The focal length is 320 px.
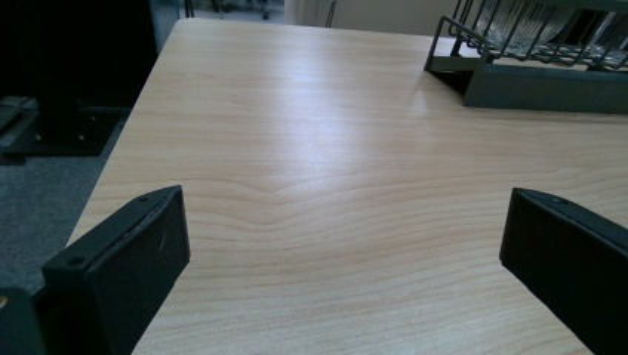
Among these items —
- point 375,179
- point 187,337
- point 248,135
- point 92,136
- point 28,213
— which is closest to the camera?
point 187,337

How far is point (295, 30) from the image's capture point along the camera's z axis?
439 millimetres

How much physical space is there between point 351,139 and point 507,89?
178 millimetres

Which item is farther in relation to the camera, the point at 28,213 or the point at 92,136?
the point at 92,136

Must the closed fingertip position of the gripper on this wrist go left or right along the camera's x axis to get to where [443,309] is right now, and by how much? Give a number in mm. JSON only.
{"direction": "right", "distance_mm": 48}

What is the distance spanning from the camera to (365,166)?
0.217 m

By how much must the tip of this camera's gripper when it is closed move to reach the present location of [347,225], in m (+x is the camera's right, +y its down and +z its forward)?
(0.008, 0.018, 0.060)

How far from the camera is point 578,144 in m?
0.280

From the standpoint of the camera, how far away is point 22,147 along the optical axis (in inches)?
42.58

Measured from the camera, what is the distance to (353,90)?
0.308m

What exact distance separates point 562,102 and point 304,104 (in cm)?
26.4

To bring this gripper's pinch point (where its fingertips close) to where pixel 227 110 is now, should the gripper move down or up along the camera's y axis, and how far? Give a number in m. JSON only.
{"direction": "up", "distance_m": 0.060}

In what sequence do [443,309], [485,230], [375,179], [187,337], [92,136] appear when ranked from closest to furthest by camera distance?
[187,337] < [443,309] < [485,230] < [375,179] < [92,136]

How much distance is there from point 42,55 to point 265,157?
1.203m

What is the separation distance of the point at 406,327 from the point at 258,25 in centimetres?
41.8

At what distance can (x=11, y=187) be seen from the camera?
98.0cm

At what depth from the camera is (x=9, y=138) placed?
1121 mm

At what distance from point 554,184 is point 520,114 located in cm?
11.1

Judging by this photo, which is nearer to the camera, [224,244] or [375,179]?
[224,244]

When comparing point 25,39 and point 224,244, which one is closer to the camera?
point 224,244

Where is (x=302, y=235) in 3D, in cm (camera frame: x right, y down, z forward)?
(-0.6, 3.0, 16.4)

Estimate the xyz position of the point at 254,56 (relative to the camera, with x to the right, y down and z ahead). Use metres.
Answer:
(-0.065, -0.130, 0.345)

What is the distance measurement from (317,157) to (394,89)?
15.1 centimetres

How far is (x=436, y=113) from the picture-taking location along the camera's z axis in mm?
292

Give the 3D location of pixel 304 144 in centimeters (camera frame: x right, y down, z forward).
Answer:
(-0.7, -2.4, 22.8)

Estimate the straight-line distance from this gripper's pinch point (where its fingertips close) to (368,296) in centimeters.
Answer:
5.6

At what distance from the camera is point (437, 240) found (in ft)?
0.567
